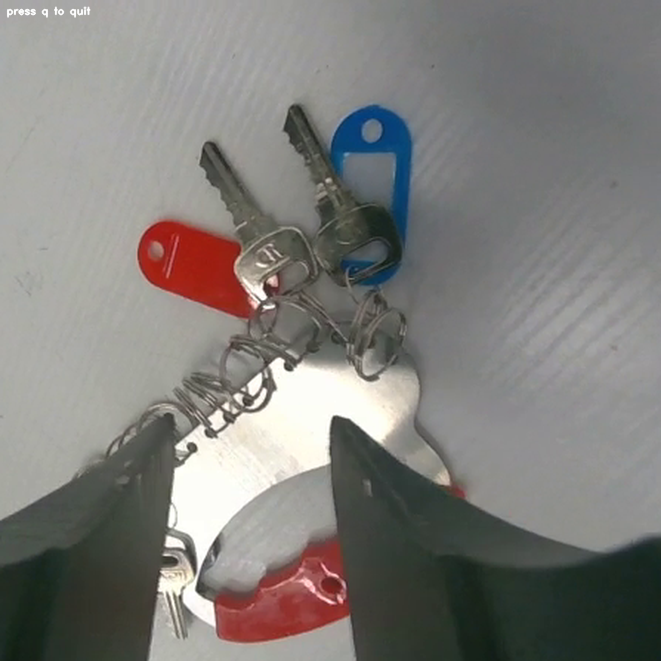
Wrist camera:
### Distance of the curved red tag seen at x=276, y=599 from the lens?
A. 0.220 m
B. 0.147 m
A

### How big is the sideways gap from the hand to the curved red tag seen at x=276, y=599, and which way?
right 0.009 m

